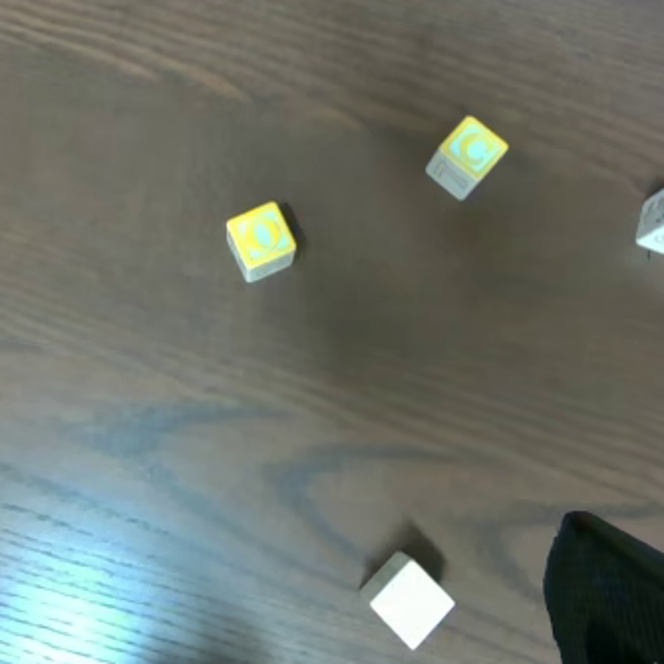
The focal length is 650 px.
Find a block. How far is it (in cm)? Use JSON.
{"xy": [474, 148], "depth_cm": 36.2}
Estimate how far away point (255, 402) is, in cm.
36.0
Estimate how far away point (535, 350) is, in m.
0.369
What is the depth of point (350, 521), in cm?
34.7
